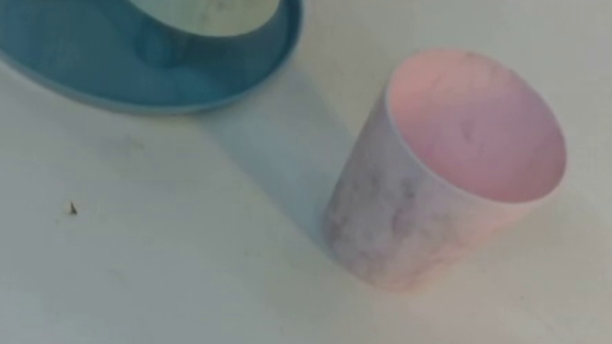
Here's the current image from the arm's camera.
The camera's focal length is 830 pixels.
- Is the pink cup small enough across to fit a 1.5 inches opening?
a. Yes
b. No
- b
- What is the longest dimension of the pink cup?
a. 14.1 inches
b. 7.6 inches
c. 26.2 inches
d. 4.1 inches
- d
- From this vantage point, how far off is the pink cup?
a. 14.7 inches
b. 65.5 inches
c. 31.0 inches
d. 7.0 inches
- a
